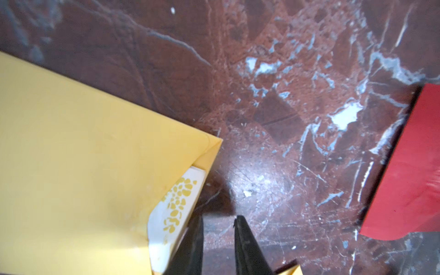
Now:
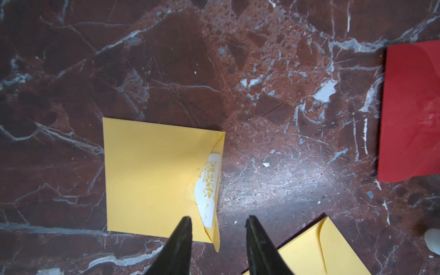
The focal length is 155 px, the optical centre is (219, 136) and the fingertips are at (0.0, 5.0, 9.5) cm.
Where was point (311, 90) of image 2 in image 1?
[332, 108]
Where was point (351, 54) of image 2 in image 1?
[388, 79]
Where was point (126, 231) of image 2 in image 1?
out of view
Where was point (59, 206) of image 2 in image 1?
out of view
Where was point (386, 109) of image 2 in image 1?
[396, 157]
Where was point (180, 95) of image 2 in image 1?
[133, 43]
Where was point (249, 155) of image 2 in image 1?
[227, 177]
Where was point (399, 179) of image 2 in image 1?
[383, 237]
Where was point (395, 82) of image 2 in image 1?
[418, 129]
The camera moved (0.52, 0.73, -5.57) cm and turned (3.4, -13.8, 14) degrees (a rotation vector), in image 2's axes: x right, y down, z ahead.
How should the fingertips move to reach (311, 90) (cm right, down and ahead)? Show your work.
Same point in image 1: (332, 108)
Lens distortion: small
With the camera's turn undone = (332, 108) rotated by (-3.4, 13.8, -14) degrees = (387, 74)
Parallax in x = 387 − 311 = 76 px
Pixels from centre = 387 − 219 = 168 px
Depth = (focal length × move right − pixels from centre × move ahead) / parallax = (155 × 0.52 − 168 × (-5.57)) / 76 = (80.6 − (-935.76)) / 76 = 1016.36 / 76 = 13.4 cm
Right of the camera ≈ 8.1 cm
Down from the camera ≈ -3.8 cm
Offset = (right, down, depth) − fingertips = (8.1, -3.8, 13.4) − (0.0, 5.0, 9.5) = (8.1, -8.8, 3.9) cm
Between the fingers? no
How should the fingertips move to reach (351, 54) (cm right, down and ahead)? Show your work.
Same point in image 1: (388, 79)
Lens distortion: small
With the camera's turn undone = (388, 79) rotated by (-3.4, 13.8, -14) degrees = (463, 13)
Parallax in x = 463 − 351 = 112 px
Pixels from centre = 463 − 219 = 244 px
Depth = (focal length × move right − pixels from centre × move ahead) / parallax = (155 × 0.52 − 244 × (-5.57)) / 112 = (80.6 − (-1359.08)) / 112 = 1439.68 / 112 = 12.9 cm
Right of the camera ≈ 11.1 cm
Down from the camera ≈ -6.4 cm
Offset = (right, down, depth) − fingertips = (11.1, -6.4, 12.9) − (0.0, 5.0, 9.5) = (11.1, -11.4, 3.4) cm
Between the fingers? no
